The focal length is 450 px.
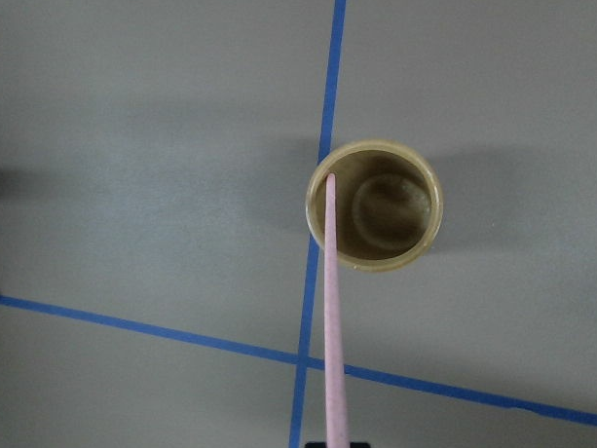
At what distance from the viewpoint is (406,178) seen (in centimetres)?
37.1

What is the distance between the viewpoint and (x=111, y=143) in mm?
460

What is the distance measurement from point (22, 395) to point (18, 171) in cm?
25.2

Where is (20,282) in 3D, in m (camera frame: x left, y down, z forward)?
(0.307, 0.065, 0.498)

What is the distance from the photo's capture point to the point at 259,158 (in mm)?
422

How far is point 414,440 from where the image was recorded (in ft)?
1.320

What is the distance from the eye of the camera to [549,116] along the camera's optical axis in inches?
14.16

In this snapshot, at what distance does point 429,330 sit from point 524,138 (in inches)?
7.03

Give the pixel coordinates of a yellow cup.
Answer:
(430, 200)

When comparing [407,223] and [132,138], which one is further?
[132,138]

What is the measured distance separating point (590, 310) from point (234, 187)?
32.2 cm

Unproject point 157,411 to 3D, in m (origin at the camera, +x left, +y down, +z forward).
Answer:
(0.146, 0.194, 0.465)

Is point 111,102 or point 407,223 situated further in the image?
point 111,102

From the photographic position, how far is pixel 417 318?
0.395 metres

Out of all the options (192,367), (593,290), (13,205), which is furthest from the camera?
(13,205)

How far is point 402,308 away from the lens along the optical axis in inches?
15.65

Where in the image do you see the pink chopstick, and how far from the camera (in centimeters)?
(332, 314), 19.3 centimeters

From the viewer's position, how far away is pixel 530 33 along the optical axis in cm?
35.9

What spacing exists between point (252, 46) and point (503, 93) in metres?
0.223
